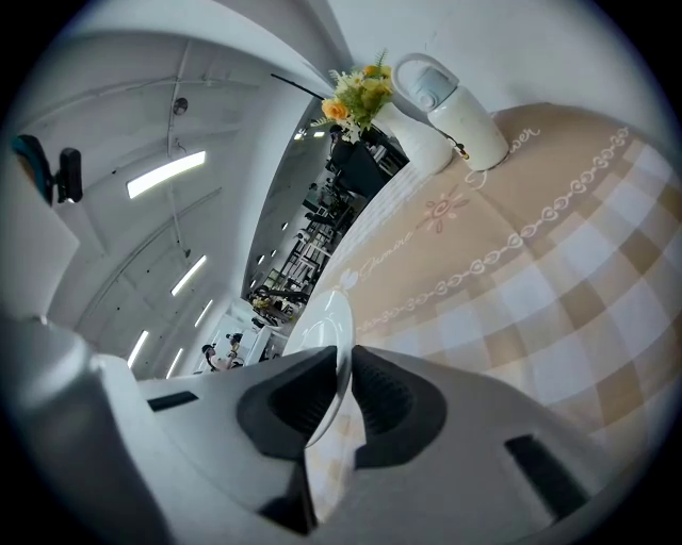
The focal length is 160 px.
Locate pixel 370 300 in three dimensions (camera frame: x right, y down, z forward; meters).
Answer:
(0.055, 0.064, 0.301)

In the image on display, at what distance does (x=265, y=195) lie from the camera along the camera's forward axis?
9.728 feet

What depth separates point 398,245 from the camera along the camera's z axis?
1.053ft

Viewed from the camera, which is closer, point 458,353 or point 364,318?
point 458,353

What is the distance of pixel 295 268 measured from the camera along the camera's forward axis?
12.853 feet

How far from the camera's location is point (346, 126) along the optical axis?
26.9cm

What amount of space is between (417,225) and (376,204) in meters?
0.36

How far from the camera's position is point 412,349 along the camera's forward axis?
0.528ft

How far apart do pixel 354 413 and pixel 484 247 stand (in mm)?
260

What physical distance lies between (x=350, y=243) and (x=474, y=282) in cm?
53.6

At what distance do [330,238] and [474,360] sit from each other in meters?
3.96

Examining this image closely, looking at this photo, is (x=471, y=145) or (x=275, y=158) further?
(x=275, y=158)

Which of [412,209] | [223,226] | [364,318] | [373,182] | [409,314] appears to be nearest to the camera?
[409,314]

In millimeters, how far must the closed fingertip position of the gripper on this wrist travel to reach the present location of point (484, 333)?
128

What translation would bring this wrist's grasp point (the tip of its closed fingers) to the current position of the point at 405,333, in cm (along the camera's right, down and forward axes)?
(8.7, 3.0, 7.8)

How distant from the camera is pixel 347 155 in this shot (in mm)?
1100

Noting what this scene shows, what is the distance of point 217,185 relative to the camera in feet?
8.60

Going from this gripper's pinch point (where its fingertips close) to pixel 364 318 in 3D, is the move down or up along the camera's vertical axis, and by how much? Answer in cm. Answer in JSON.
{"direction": "down", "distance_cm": 4.2}

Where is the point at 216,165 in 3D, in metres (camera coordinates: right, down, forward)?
(-2.321, -1.900, 2.230)

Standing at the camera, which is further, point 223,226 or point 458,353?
point 223,226

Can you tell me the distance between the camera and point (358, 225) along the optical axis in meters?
0.69

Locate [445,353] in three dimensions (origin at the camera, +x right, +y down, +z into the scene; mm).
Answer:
(99, 82, 125)

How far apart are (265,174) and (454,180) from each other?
3365mm

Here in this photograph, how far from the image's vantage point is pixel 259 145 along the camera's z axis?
7.488 ft

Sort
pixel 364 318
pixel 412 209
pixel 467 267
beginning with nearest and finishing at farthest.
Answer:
pixel 467 267
pixel 364 318
pixel 412 209

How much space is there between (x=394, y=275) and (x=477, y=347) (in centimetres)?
18.5

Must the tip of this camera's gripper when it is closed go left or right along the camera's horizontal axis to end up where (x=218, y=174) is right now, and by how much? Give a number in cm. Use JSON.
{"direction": "left", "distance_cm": 240.2}
